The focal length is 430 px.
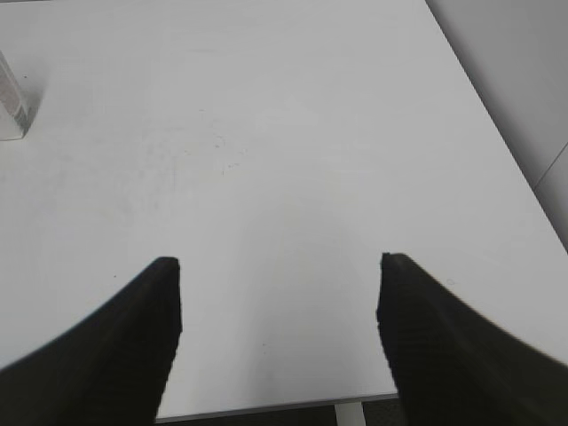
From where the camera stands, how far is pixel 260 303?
36.7 centimetres

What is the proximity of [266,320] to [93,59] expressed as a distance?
422 mm

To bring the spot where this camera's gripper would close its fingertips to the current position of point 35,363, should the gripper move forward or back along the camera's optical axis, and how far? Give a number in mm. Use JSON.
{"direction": "back", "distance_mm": 49}

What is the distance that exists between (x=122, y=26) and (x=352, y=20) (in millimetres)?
325

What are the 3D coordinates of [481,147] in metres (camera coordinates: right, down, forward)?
(0.213, -0.054, 0.478)

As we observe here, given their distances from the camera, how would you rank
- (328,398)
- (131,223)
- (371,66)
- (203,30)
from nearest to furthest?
(328,398) < (131,223) < (371,66) < (203,30)

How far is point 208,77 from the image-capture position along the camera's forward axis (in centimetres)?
54.8

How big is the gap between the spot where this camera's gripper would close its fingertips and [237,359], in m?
0.244

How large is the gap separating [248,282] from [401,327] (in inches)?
11.26

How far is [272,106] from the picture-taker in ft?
1.697

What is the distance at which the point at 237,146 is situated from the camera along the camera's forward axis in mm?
478

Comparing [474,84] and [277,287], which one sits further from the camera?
[474,84]

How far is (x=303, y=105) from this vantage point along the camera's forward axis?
0.519 m

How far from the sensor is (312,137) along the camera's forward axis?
19.19 inches

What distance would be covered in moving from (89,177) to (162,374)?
391 millimetres

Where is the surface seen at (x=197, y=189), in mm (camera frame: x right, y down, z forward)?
(-90, -7, 441)

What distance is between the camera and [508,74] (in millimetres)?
531

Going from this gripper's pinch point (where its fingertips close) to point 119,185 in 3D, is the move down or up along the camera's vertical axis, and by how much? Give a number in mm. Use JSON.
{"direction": "up", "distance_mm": 37}

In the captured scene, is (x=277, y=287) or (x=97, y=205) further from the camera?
(x=97, y=205)

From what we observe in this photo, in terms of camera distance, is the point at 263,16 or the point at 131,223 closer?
the point at 131,223

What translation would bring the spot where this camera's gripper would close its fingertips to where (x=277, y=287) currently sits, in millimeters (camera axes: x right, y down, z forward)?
(-6, 53, 255)

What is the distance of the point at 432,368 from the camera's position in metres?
0.086

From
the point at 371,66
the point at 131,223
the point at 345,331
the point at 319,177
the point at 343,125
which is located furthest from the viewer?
the point at 371,66

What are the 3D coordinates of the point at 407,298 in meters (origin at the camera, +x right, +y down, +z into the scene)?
(0.027, 0.023, 0.098)

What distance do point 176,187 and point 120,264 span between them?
3.75 inches

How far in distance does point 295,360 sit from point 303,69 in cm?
36.5

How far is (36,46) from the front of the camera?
584mm
